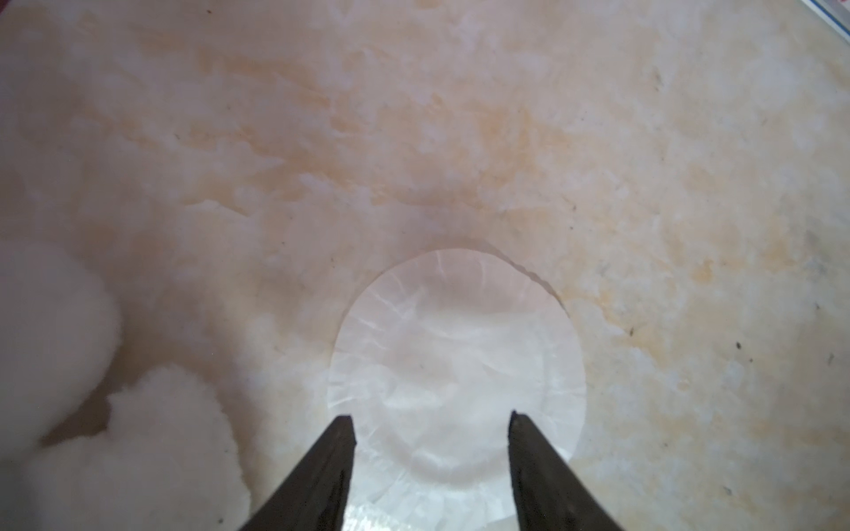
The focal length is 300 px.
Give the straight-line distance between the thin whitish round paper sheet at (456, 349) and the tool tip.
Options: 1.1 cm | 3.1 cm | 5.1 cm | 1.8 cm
5.1 cm
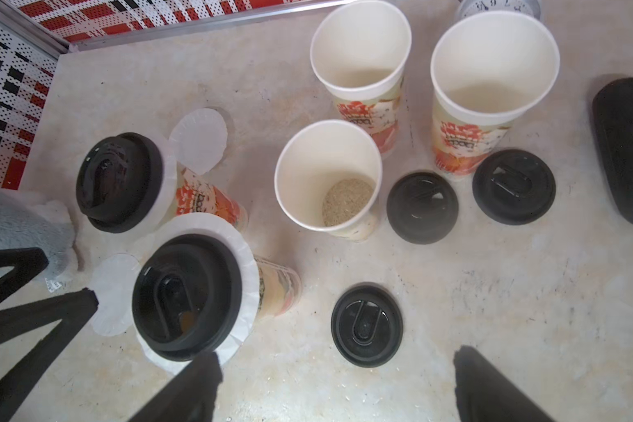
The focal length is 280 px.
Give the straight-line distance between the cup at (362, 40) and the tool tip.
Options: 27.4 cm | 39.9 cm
27.4 cm
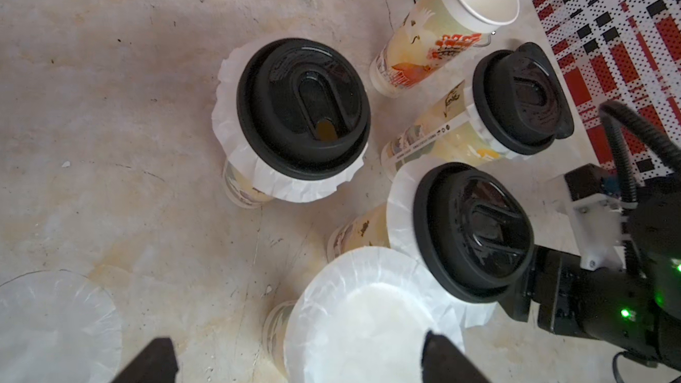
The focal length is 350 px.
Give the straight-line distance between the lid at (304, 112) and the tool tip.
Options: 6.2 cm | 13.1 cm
13.1 cm
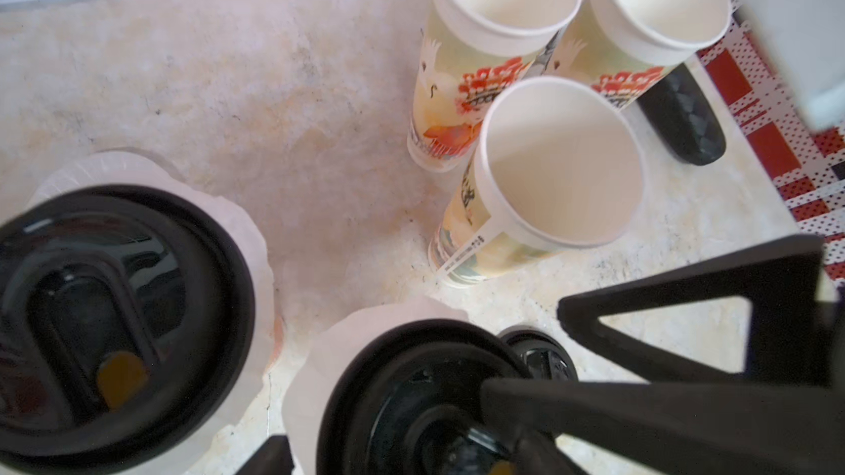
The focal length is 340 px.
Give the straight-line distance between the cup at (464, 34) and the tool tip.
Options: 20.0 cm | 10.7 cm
20.0 cm
